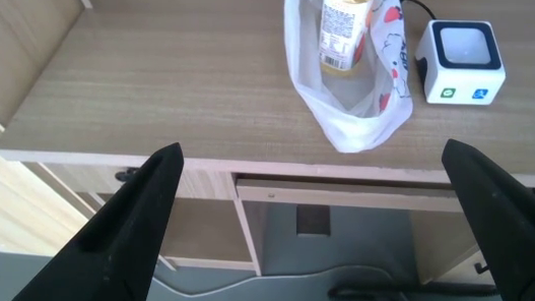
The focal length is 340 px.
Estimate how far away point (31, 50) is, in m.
0.541
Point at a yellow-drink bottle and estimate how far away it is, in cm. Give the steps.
Pixel: (341, 24)
Opposite edges: (321, 19), (368, 26)
Span in the image = sqrt((368 - 321)**2 + (26 - 19)**2) = 48 px
Physical span ~ 6.7 cm
Distance from the camera = focal length * physical span / span in the image = 340 * 6.7 / 48 = 47.5 cm
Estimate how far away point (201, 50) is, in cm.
57.7
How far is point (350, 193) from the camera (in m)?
0.539
